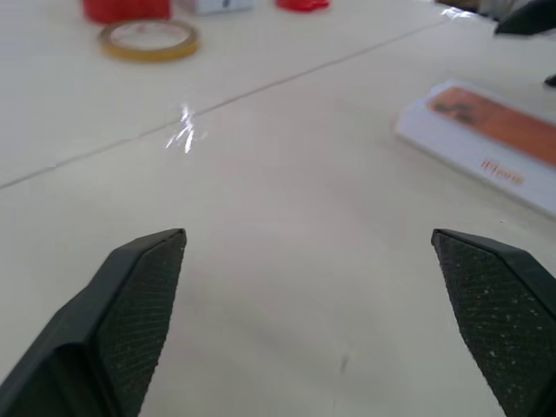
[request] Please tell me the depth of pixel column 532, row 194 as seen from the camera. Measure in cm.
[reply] Depth: 24.4 cm.
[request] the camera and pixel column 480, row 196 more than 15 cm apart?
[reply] Yep
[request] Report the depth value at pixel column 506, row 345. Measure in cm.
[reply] I'd estimate 7.0 cm.
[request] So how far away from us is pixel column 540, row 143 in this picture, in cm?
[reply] Estimated at 27.9 cm.
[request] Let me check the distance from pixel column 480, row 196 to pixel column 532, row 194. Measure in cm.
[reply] About 3.3 cm.
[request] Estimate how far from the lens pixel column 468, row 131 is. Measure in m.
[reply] Depth: 0.282 m.
